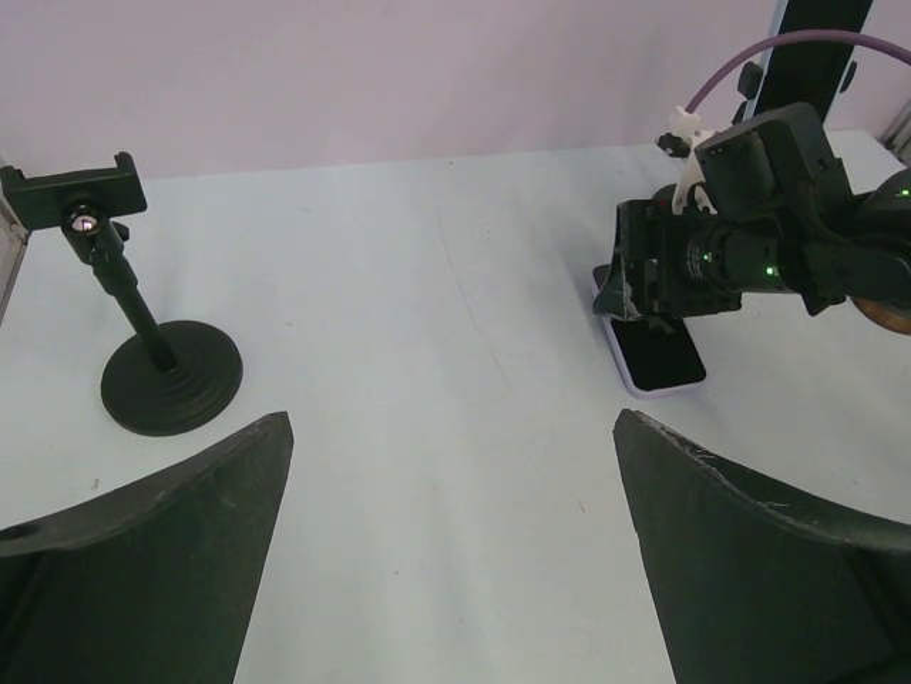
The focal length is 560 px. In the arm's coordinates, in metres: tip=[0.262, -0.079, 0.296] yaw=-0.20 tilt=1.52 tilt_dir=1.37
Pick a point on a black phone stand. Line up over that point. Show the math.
Black phone stand: at (175, 374)
Spot straight below the gripper: (432, 624)
Gap right in the image ≈ -0.220 m
Gap up in the image ≈ 0.184 m
Image right, in the arm's axes = (cos(yaw), sin(yaw)) = (cos(-0.20), sin(-0.20)) = (0.980, -0.199)
Image up, in the arm's axes = (-sin(yaw), cos(yaw)) = (0.199, 0.980)
Move = gap right · image right + gap up · image up = -0.220 · (0.980, -0.199) + 0.184 · (0.199, 0.980) = (-0.179, 0.224) m
New position = tip + move = (0.262, -0.079) + (-0.179, 0.224) = (0.083, 0.145) m
Length of the move = √((-0.179)² + 0.224²) = 0.287 m
Lined up already (within 0.02 m)? 0.287 ≥ 0.02, so no
